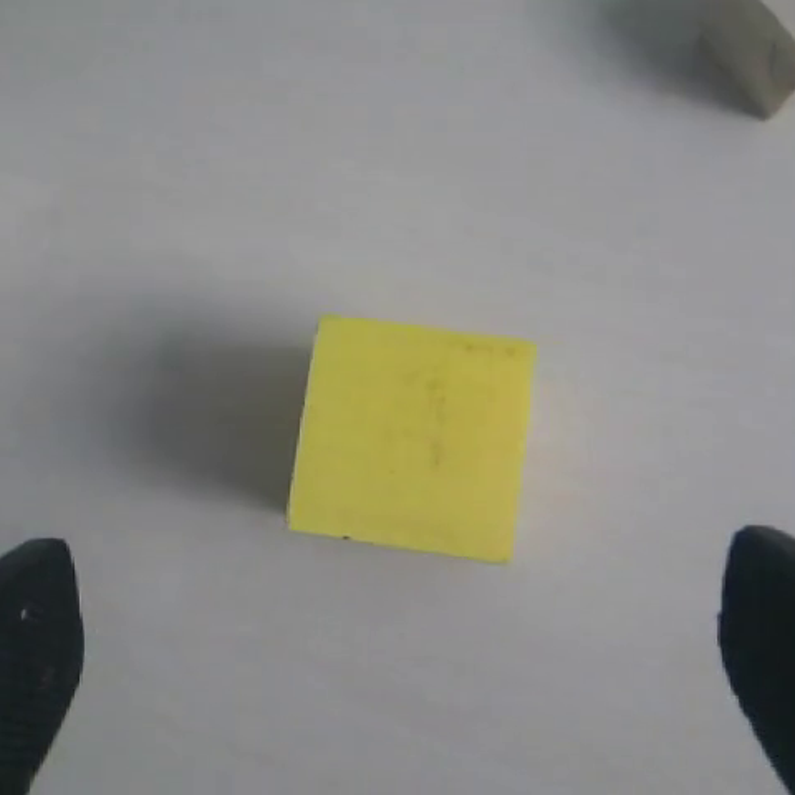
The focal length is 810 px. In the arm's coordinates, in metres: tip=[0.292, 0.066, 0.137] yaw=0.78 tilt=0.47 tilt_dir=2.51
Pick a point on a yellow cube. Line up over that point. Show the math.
Yellow cube: pixel (418, 413)
Spot straight below the gripper: (417, 533)
Offset right in the picture ~ -0.001 m
Offset up in the picture ~ 0.032 m
Picture right, in the arm's axes = (cos(yaw), sin(yaw)) = (cos(0.78), sin(0.78)) = (0.711, 0.703)
Picture up, in the arm's axes = (-sin(yaw), cos(yaw)) = (-0.703, 0.711)
Move = offset right * picture right + offset up * picture up = -0.001 * (0.711, 0.703) + 0.032 * (-0.703, 0.711) = (-0.023, 0.022) m
Target = tip + move = (0.292, 0.066) + (-0.023, 0.022) = (0.269, 0.088) m
Distance to move = sqrt((-0.023)**2 + 0.022**2) = 0.032 m
Already lined up (within 0.02 m)? 0.032 >= 0.02, so no
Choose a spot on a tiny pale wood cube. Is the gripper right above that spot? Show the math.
Tiny pale wood cube: pixel (782, 48)
Spot straight below the gripper: (417, 533)
Offset right in the picture ~ 0.112 m
Offset up in the picture ~ 0.151 m
Picture right, in the arm's axes = (cos(yaw), sin(yaw)) = (cos(0.78), sin(0.78)) = (0.711, 0.703)
Picture up, in the arm's axes = (-sin(yaw), cos(yaw)) = (-0.703, 0.711)
Move = offset right * picture right + offset up * picture up = 0.112 * (0.711, 0.703) + 0.151 * (-0.703, 0.711) = (-0.027, 0.186) m
Target = tip + move = (0.292, 0.066) + (-0.027, 0.186) = (0.265, 0.252) m
Distance to move = sqrt((-0.027)**2 + 0.186**2) = 0.188 m
Lined up (within 0.02 m)? 0.188 >= 0.02, so no
